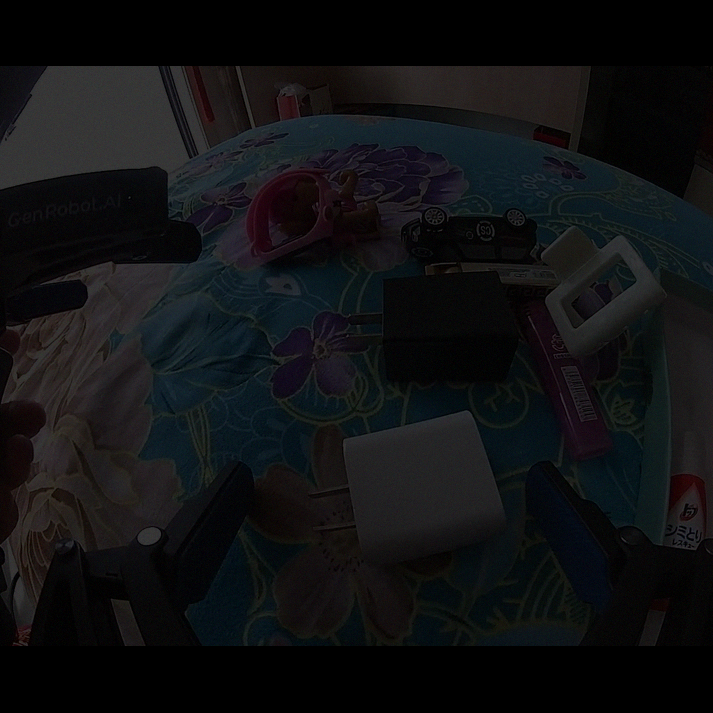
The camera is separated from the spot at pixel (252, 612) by 9 cm.
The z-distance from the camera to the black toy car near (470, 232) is 16 cm.
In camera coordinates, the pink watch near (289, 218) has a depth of 20 cm.
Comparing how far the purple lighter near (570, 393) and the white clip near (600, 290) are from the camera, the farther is the white clip.
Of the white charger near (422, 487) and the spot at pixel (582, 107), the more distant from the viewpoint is the spot at pixel (582, 107).
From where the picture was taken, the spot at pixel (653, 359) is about 11 cm away.
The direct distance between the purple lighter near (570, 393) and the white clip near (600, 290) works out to 9 cm.
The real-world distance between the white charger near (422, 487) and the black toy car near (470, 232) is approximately 13 cm.
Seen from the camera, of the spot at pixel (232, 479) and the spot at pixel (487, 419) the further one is the spot at pixel (487, 419).
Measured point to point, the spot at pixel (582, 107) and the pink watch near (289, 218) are 87 cm apart.
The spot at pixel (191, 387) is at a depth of 15 cm.
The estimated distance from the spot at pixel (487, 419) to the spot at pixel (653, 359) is 8 cm.
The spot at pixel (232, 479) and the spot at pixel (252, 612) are 5 cm apart.
